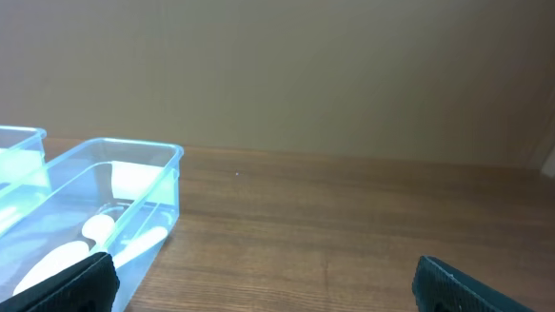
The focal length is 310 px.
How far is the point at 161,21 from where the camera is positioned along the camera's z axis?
0.529 metres

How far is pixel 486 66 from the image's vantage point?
56.8 centimetres

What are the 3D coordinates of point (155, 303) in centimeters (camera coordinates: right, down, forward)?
(-11.8, 14.3, 29.2)

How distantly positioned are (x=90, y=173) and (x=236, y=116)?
0.941ft

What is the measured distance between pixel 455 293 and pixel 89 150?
41.9 cm

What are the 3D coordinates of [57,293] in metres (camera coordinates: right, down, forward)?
(-0.049, 0.031, 0.067)

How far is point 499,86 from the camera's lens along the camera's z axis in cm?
58.5

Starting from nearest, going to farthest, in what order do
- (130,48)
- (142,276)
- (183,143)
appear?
(142,276), (130,48), (183,143)

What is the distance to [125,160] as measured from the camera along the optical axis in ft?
1.320

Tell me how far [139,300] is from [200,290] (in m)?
0.059

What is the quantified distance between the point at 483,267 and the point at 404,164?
0.282 m

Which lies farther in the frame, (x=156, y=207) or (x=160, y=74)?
(x=160, y=74)

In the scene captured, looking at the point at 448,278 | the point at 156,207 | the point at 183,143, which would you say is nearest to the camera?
the point at 448,278

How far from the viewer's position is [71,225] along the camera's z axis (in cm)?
38.0

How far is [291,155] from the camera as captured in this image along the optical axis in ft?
2.068

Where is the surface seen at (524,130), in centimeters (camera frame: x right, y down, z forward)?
(48.5, -5.0, 62.4)

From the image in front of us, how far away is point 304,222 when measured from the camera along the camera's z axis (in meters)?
0.430

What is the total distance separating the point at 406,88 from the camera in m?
0.586

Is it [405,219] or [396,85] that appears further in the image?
[396,85]

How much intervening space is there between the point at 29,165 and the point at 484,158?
31.20 inches

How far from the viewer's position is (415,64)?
56.6cm

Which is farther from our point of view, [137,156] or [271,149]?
[271,149]

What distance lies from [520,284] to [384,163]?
0.310 m
